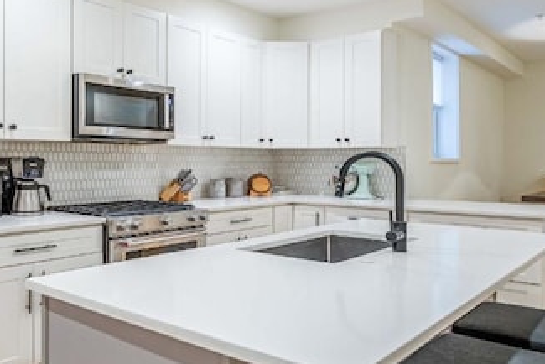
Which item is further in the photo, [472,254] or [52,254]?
[52,254]

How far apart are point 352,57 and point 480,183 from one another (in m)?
3.12

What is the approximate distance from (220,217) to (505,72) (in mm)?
5192

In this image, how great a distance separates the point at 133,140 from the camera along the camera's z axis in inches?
137

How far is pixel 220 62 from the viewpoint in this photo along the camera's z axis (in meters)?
4.32

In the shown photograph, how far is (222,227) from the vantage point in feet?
12.4

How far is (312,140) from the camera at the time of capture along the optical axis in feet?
15.8

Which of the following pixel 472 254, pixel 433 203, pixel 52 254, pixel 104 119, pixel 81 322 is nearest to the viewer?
pixel 81 322

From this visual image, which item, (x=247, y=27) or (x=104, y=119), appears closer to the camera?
(x=104, y=119)

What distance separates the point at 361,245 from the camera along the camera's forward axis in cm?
226

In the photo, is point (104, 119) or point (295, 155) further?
point (295, 155)

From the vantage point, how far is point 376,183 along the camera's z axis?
16.0 feet

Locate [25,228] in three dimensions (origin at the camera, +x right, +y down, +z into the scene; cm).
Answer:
(-125, 24, 250)

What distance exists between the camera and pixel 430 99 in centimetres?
527

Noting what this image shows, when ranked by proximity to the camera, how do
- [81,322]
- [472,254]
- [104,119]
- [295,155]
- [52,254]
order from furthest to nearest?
1. [295,155]
2. [104,119]
3. [52,254]
4. [472,254]
5. [81,322]

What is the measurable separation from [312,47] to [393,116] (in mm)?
931

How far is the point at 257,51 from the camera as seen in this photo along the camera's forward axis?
473cm

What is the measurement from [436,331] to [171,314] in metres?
0.54

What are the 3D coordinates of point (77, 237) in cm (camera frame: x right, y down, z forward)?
(-107, 31, 277)

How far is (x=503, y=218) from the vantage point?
12.0ft

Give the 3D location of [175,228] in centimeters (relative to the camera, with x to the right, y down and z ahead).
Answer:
(-63, 30, 332)

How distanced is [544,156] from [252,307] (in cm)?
766

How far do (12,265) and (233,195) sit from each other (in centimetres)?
251
